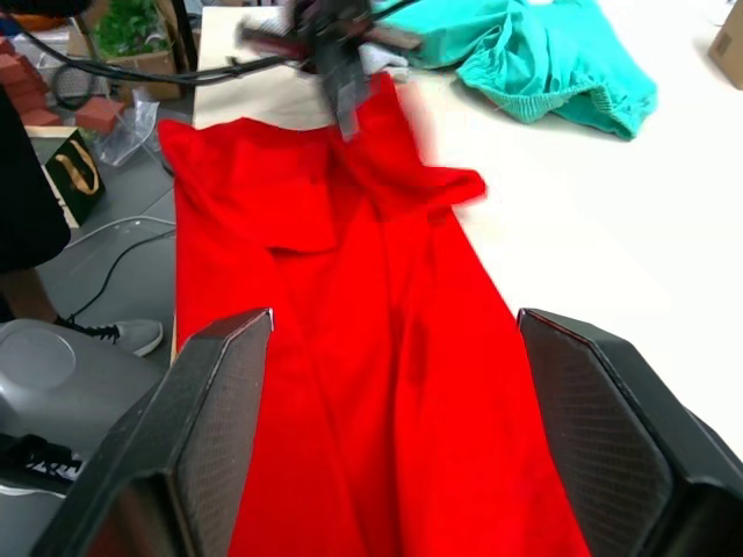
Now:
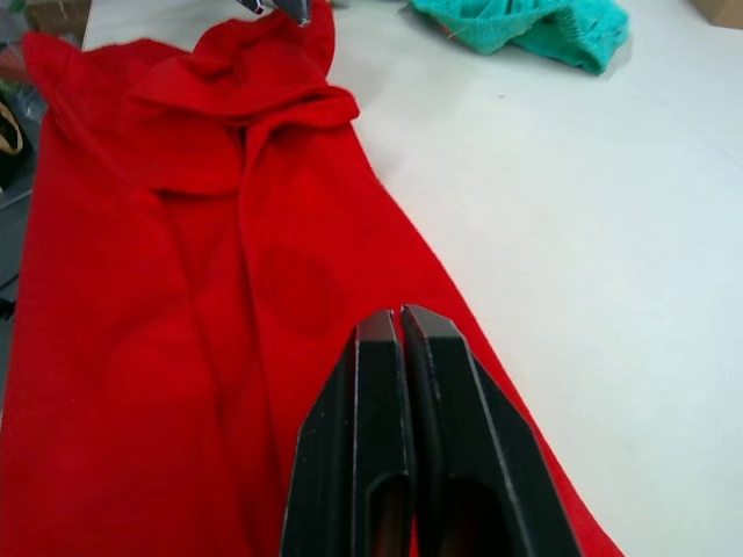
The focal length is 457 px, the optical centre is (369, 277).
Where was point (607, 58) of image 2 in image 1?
[637, 126]
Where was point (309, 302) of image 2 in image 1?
[391, 339]
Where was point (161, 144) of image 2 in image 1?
[268, 208]
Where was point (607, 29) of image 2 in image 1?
[637, 101]
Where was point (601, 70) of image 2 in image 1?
[632, 136]
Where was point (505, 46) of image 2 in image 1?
[545, 116]
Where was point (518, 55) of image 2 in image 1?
[557, 122]
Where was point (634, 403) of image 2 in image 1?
hidden
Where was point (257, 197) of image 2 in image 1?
[346, 253]
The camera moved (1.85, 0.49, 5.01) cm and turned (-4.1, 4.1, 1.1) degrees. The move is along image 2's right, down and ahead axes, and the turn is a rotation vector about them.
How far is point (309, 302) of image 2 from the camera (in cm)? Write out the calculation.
Match in image 1: (391, 339)
Lens distortion: small
With the camera's turn undone = (391, 339) rotated by (4.1, -4.1, -1.1) degrees = (359, 306)
Disparity in x = 359 − 309 = 50 px
Pixels from centre = 359 − 369 = -10 px
Depth = (focal length × move right − pixels from centre × move ahead) ÷ disparity = (457 × 1.85 − (-10) × 5.01) ÷ 50 = (845.45 − (-50.1)) ÷ 50 = 895.55 ÷ 50 = 17.9 cm
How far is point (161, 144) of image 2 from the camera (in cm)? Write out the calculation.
Match in image 1: (268, 208)
Lens distortion: small
With the camera's turn undone = (268, 208) rotated by (4.1, -4.1, -1.1) degrees = (230, 175)
Disparity in x = 230 − 161 = 69 px
Pixels from centre = 230 − 369 = -139 px
Depth = (focal length × move right − pixels from centre × move ahead) ÷ disparity = (457 × 1.85 − (-139) × 5.01) ÷ 69 = (845.45 − (-696.39)) ÷ 69 = 1541.84 ÷ 69 = 22.3 cm
